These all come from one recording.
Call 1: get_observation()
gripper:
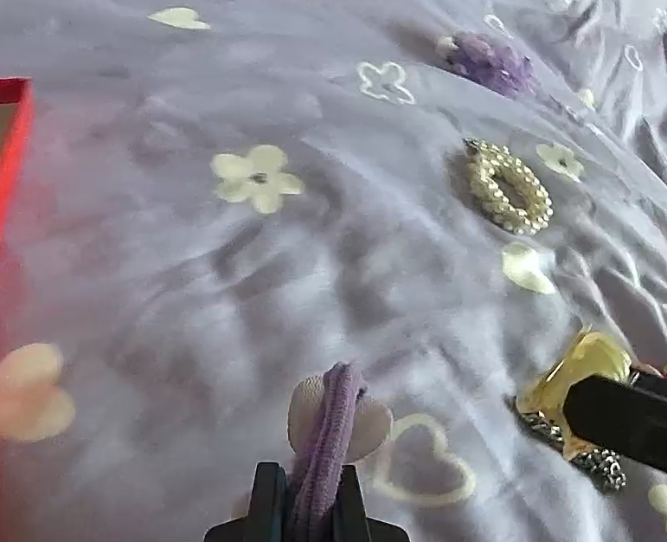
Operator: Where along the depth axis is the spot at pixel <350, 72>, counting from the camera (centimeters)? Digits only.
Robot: 34.2
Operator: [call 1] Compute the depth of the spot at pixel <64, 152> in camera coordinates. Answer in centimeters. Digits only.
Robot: 23.1
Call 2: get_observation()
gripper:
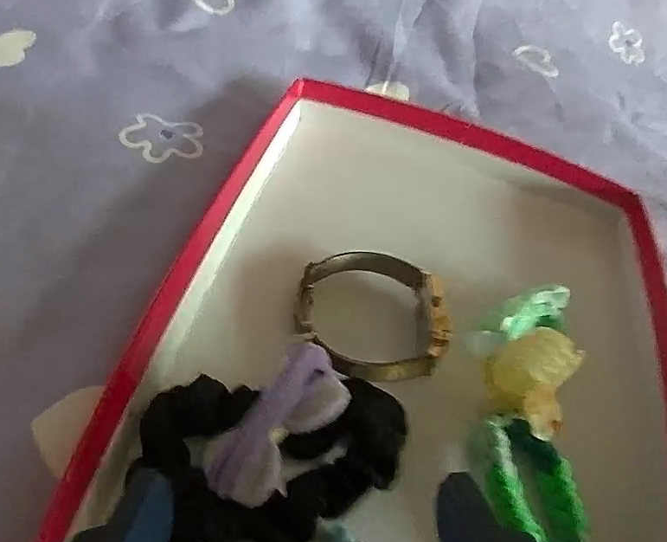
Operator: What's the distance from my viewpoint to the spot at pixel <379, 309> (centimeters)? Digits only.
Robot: 22.1
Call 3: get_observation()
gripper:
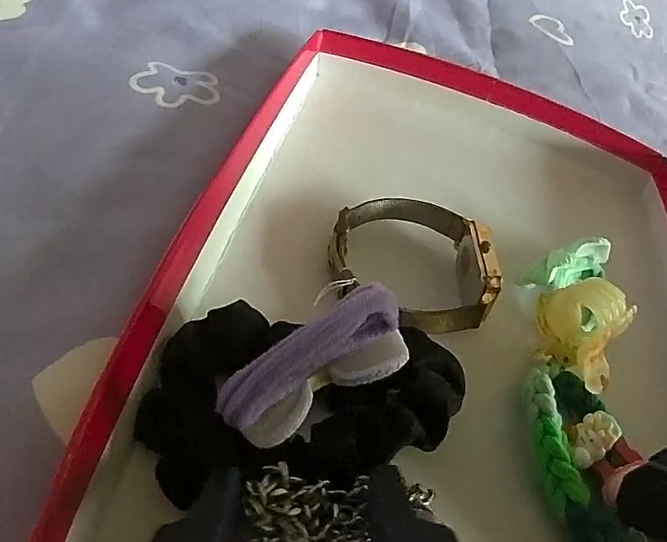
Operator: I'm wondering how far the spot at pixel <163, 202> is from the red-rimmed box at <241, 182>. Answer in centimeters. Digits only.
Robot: 2.9
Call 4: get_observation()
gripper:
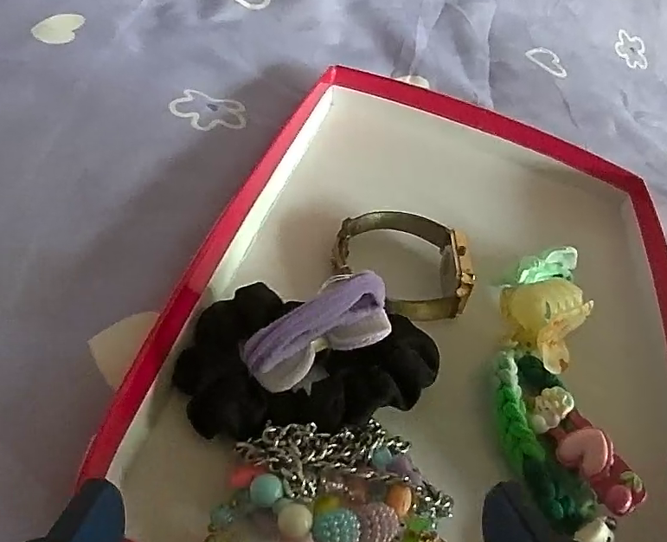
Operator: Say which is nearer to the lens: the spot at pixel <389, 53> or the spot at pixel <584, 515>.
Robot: spot at pixel <584, 515>
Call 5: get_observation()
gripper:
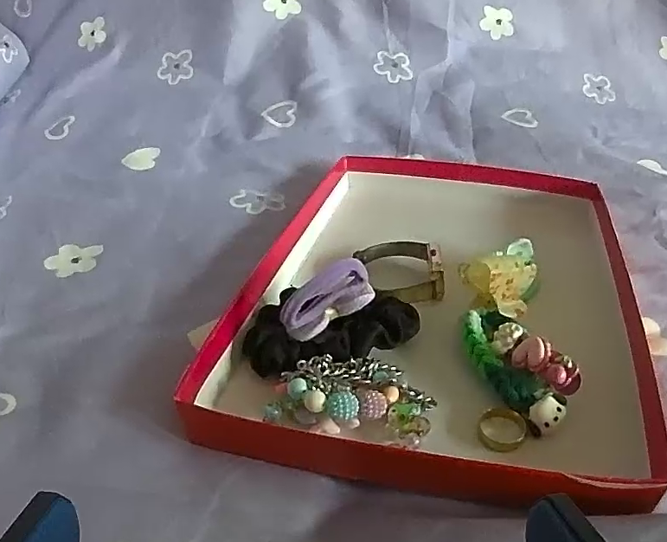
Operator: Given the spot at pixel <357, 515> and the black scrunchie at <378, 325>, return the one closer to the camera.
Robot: spot at pixel <357, 515>
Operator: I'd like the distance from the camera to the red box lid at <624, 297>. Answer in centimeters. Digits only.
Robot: 28.2
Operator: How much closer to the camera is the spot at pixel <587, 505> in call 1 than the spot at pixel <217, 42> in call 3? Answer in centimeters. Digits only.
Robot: 7.5
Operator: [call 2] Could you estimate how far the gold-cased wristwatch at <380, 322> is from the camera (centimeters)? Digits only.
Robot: 21.7
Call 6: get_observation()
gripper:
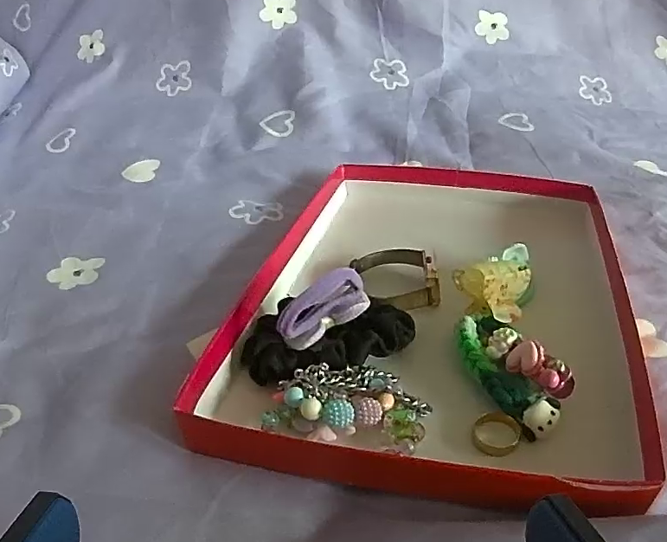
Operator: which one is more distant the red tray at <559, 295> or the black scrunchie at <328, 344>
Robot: red tray
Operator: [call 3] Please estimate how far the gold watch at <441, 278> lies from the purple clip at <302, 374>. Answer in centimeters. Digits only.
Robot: 9.7
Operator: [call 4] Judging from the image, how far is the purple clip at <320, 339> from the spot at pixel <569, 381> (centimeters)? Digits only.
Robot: 11.7
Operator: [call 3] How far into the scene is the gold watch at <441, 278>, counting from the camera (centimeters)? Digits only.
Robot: 19.9
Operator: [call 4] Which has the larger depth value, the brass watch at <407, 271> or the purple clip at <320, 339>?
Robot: brass watch
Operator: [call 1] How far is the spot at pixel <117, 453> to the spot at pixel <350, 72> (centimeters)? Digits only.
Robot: 28.0
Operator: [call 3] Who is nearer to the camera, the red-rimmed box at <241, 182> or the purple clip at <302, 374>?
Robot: purple clip
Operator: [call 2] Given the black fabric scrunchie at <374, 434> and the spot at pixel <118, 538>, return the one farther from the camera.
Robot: black fabric scrunchie at <374, 434>
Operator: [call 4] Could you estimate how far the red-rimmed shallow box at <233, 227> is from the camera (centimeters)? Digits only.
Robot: 20.9
